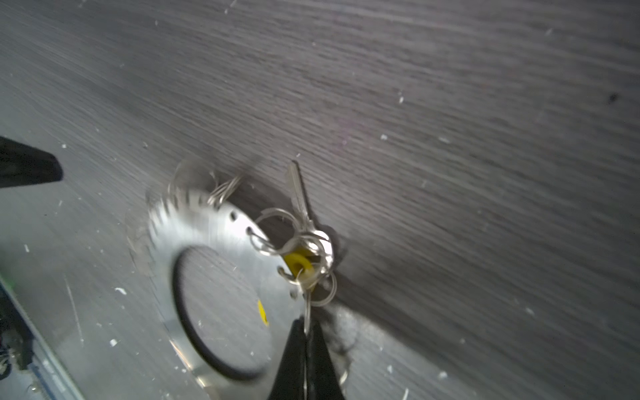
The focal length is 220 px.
**Question:** Straight-line distance, the flat grey metal disc at <201, 232> to the silver metal key at <297, 193>? Roughly is fine. Reply in plain English.
**Answer:** roughly 7 centimetres

**Question:** At what distance from the camera does the flat grey metal disc at <201, 232> appear? Roughly is fine. Reply in plain English.
**Answer:** Looks like 14 centimetres.

**Question:** please estimate depth for the silver metal key at <297, 193>
Roughly is fine. Reply in plain English.
**Answer:** Roughly 11 centimetres from the viewpoint.

